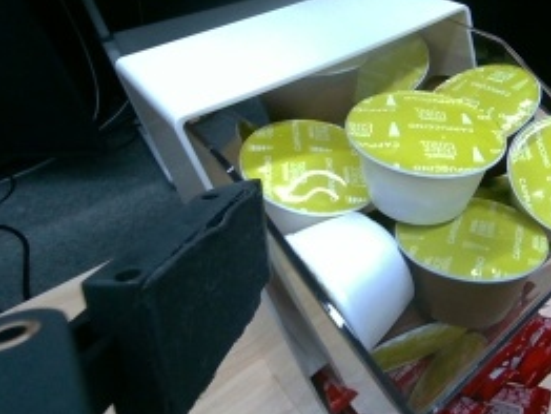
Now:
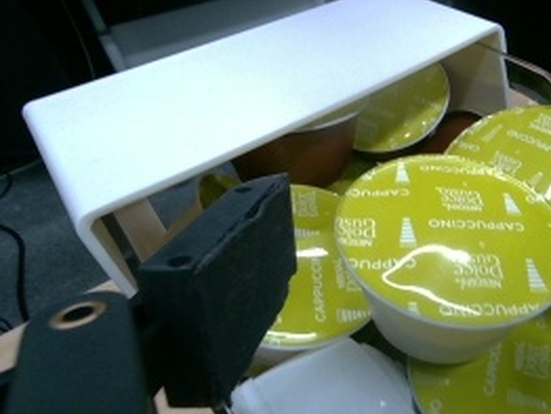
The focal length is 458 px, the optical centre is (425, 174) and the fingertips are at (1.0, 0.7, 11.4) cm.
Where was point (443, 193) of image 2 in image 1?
[419, 111]
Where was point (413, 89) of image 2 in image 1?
[401, 57]
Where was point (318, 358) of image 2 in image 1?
[333, 221]
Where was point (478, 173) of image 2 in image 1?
[445, 102]
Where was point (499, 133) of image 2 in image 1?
[465, 84]
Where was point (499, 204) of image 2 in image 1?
[458, 118]
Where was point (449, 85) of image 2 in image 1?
[429, 54]
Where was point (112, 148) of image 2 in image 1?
[185, 81]
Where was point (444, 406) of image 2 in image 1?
[420, 249]
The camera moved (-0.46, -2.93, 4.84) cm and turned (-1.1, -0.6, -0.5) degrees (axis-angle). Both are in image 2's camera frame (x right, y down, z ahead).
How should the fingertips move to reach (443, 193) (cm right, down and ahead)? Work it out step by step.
In image 1: (419, 111)
Lens distortion: small
Corrected for the turn = (419, 111) rotated by (1.1, 0.6, 0.5) degrees = (424, 102)
Shift in y = 102 - 193 = -91 px
Pixels from centre = 102 - 174 = -72 px
Depth = (focal length · move down - pixels from centre · move ahead) / shift = (458 · (-2.93) - (-72) · 4.84) / (-91) = (-1341.94 - (-348.48)) / (-91) = -993.46 / (-91) = 10.9 cm
Right of the camera = (x - centre x) · depth / focal length = (443 - 425) · 10.9 / 458 = 0.4 cm
Down from the camera = (y - centre y) · depth / focal length = (193 - 174) · 10.9 / 458 = 0.5 cm
Offset = (right, down, depth) - fingertips = (0.4, 0.5, 10.9) - (1.0, 0.7, 11.4) = (-0.6, -0.2, -0.5) cm
Between the fingers? yes
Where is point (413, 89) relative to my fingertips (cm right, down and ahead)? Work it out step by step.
In image 1: (401, 57)
Lens distortion: small
Corrected for the turn = (401, 57) rotated by (1.1, 0.6, 0.5) degrees = (407, 47)
Shift in y = 47 - 89 = -42 px
Pixels from centre = 47 - 174 = -127 px
Depth = (focal length · move down - pixels from centre · move ahead) / shift = (458 · (-2.93) - (-127) · 4.84) / (-42) = (-1341.94 - (-614.68)) / (-42) = -727.26 / (-42) = 17.3 cm
Right of the camera = (x - centre x) · depth / focal length = (413 - 425) · 17.3 / 458 = -0.5 cm
Down from the camera = (y - centre y) · depth / focal length = (89 - 174) · 17.3 / 458 = -3.2 cm
Offset = (right, down, depth) - fingertips = (-0.5, -3.2, 17.3) - (1.0, 0.7, 11.4) = (-1.5, -3.9, 5.9) cm
Between the fingers? no
